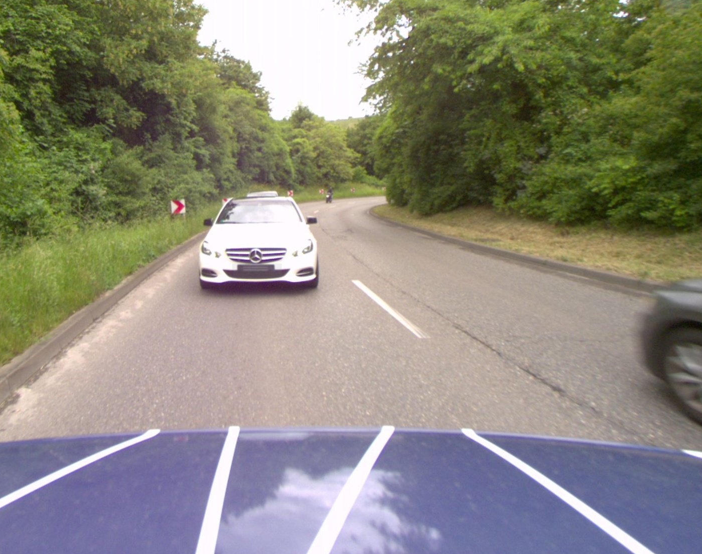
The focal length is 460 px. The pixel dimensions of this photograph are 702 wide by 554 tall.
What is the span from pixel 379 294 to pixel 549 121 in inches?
337

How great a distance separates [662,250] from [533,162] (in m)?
5.08

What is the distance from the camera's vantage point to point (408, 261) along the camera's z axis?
36.2 feet

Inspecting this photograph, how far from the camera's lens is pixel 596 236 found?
11796 mm

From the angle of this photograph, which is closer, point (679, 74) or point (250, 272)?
point (250, 272)

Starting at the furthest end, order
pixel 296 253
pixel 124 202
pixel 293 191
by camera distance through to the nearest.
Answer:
pixel 293 191 > pixel 124 202 > pixel 296 253

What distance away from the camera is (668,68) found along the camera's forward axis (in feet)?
29.8

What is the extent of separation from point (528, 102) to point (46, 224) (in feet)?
41.5

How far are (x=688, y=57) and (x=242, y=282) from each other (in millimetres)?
8090

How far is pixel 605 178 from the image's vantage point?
11428 millimetres

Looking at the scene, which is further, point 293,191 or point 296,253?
point 293,191

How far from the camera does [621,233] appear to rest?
438 inches

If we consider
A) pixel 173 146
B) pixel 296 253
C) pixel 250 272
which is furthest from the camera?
pixel 173 146

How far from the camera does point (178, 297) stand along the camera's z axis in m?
7.03

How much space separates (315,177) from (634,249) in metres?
49.3

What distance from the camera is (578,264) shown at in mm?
9737

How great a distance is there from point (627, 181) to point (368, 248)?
5.74 metres

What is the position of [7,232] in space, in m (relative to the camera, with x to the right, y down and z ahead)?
(-6.81, -0.76, 7.71)

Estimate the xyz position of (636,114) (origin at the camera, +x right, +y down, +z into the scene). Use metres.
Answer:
(4.93, -2.99, 9.38)

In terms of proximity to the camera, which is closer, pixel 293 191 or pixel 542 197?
pixel 542 197

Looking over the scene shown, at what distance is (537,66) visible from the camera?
12497 millimetres

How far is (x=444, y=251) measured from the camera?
12953 mm

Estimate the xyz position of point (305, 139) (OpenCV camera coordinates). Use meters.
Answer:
(-5.42, -15.90, 52.05)
